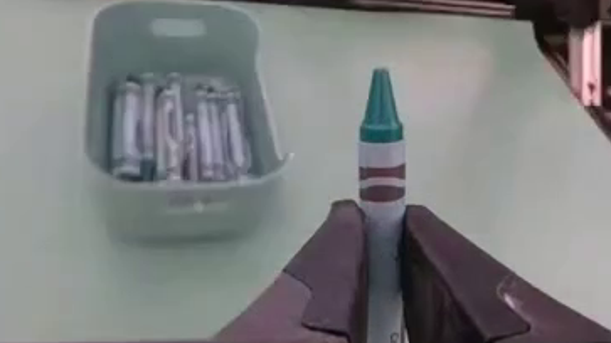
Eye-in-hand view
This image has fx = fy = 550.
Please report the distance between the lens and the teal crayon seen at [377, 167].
approximately 9.5 cm
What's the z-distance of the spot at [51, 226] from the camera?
approximately 30.9 cm
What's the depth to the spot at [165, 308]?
approximately 29.4 cm
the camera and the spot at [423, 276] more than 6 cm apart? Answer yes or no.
yes
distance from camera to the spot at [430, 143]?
approximately 43.4 cm
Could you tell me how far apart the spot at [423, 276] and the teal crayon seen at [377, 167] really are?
approximately 2.2 cm
